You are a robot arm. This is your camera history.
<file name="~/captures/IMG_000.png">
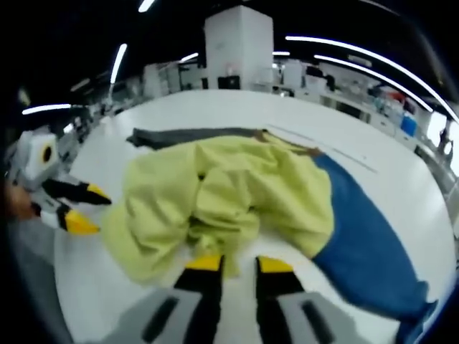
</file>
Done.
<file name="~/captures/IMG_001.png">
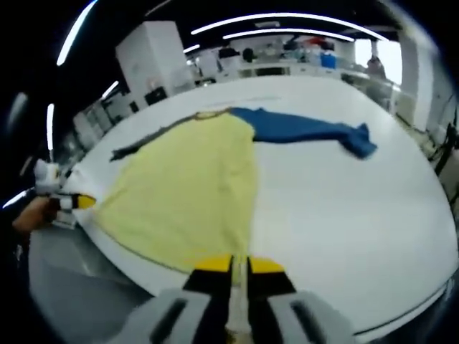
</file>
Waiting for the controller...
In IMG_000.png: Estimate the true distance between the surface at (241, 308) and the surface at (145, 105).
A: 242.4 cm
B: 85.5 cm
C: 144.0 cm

C

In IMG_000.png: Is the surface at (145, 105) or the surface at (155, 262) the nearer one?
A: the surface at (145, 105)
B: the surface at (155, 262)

B

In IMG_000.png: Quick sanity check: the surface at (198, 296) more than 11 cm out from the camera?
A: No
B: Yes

A

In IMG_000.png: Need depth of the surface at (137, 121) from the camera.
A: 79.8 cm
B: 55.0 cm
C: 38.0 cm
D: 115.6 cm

B

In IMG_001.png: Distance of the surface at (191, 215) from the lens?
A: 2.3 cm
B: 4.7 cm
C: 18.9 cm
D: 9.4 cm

C

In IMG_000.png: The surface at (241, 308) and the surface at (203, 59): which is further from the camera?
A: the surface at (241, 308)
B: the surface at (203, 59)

B

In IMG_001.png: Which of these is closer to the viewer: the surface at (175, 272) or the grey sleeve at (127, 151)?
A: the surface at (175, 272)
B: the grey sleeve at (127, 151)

A

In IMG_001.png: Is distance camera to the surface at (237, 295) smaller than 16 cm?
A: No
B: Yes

B

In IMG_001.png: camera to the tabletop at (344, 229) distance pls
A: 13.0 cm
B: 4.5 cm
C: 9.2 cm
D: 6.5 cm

A

